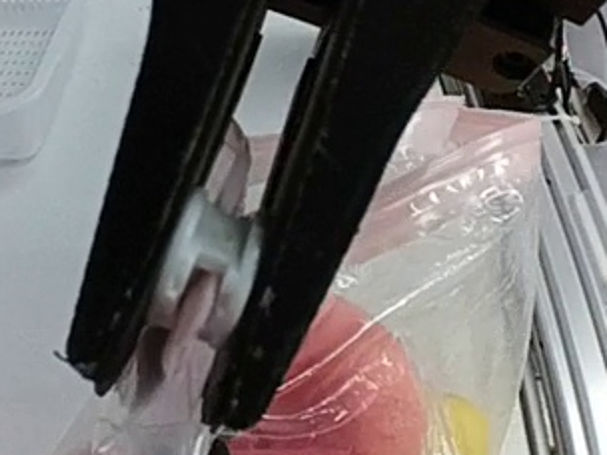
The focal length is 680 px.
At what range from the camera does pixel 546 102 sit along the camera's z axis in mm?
604

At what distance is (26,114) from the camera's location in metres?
0.49

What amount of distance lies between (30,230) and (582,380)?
1.429 ft

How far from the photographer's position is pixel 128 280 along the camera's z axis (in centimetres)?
6.4

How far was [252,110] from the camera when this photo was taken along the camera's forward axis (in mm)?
611

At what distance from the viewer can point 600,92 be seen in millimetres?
615

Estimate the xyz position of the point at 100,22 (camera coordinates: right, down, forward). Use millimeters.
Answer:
(-213, -215, 672)

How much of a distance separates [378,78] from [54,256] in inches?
19.13

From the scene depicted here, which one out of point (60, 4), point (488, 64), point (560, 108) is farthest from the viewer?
point (60, 4)

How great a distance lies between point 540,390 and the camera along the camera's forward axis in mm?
455

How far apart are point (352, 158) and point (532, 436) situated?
430mm

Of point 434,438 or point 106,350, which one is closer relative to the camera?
point 106,350

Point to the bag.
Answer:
[476, 252]

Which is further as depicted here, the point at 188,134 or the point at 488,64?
the point at 488,64

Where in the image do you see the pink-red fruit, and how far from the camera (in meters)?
[344, 454], 0.124 meters

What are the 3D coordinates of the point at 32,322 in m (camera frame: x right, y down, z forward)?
(-0.196, 0.074, 0.473)

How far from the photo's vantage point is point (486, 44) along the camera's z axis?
116 millimetres

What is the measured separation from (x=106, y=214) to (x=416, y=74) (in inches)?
1.31

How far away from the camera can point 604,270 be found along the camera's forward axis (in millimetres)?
504
